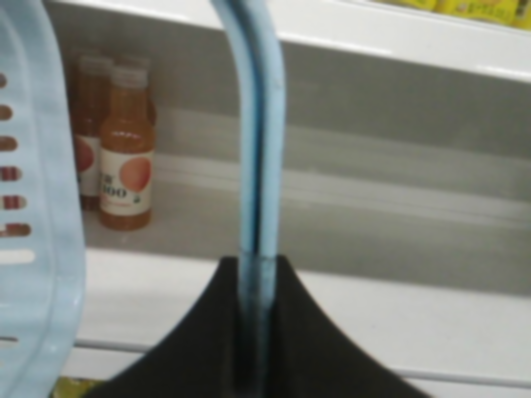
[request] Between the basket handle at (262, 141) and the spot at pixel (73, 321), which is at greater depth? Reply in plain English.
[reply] Measured from the camera, the farther of the basket handle at (262, 141) and the spot at pixel (73, 321) is the spot at pixel (73, 321).
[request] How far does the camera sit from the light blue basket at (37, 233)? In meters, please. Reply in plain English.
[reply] From the lens, the light blue basket at (37, 233) is about 0.25 m away.
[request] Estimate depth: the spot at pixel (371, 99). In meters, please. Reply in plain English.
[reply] The distance between the camera and the spot at pixel (371, 99) comes out to 0.64 m.
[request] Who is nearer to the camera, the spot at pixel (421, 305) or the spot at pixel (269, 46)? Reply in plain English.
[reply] From the camera's viewpoint, the closer of the spot at pixel (421, 305) and the spot at pixel (269, 46) is the spot at pixel (269, 46).
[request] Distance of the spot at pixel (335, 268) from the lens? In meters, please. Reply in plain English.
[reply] The depth at the spot at pixel (335, 268) is 0.54 m.
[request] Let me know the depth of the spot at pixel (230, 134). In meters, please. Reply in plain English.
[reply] Along the camera's viewing axis, the spot at pixel (230, 134) is 0.66 m out.
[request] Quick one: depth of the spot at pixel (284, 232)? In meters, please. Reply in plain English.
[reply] From the look of it, the spot at pixel (284, 232) is 0.61 m from the camera.
